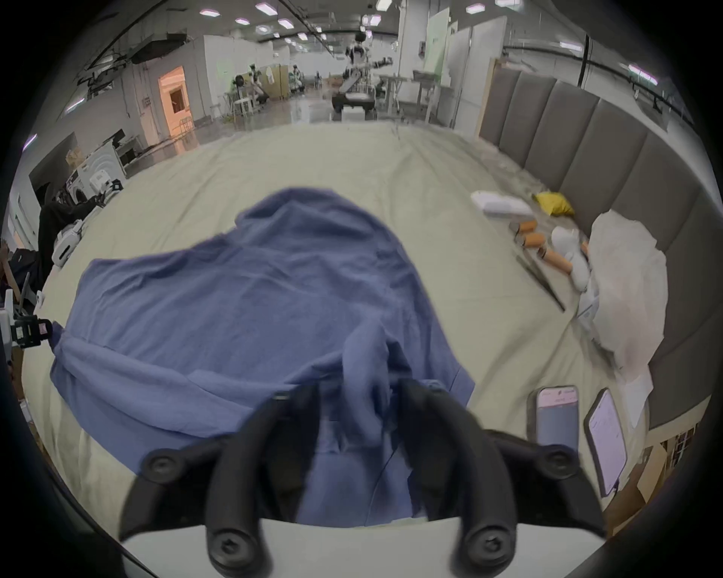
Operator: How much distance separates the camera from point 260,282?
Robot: ~207mm
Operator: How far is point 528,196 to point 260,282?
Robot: ~562mm
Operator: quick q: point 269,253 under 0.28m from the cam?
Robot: yes
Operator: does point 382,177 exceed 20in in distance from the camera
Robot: no
